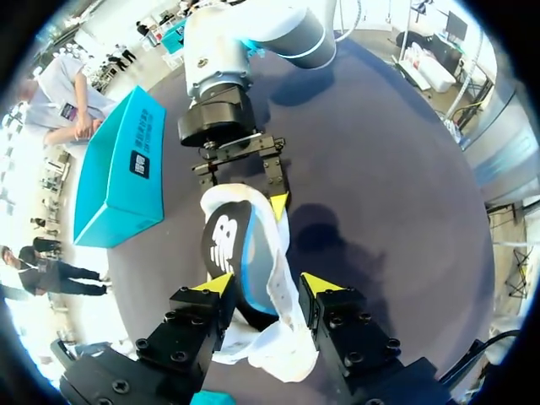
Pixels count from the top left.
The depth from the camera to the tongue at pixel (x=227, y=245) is 5.8 in.
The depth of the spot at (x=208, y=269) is 6.2 in.
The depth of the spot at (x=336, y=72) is 11.9 in.
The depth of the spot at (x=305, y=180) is 10.6 in.
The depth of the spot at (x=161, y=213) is 12.8 in.
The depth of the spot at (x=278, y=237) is 7.0 in.
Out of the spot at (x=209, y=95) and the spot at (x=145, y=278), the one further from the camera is the spot at (x=145, y=278).
